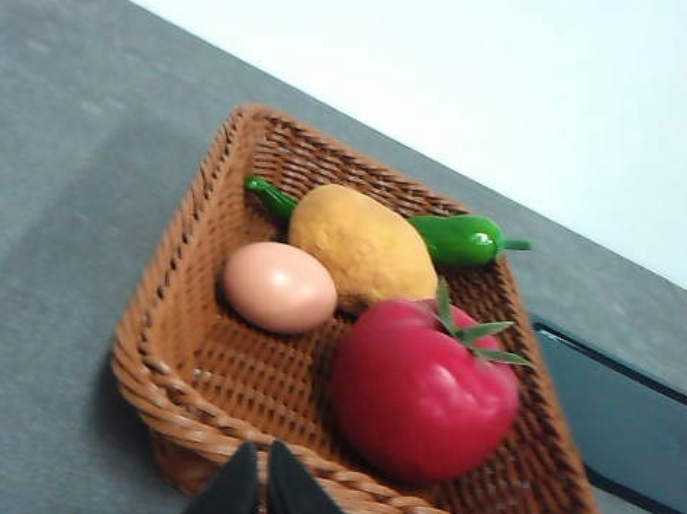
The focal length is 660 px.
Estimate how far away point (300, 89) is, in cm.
71.1
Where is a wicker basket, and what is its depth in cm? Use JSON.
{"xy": [215, 382], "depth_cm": 29.2}
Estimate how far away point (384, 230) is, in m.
0.352
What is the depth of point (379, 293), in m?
0.349
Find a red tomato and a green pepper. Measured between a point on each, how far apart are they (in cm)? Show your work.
Red tomato: at (423, 410), depth: about 25.6 cm
Green pepper: at (460, 241), depth: about 40.2 cm
Difference across the image: about 9.8 cm
Depth difference = 40.2 - 25.6 = 14.6 cm
Total distance = sqrt(difference across the image^2 + depth difference^2) = sqrt(9.8^2 + 14.6^2) = 17.6 cm
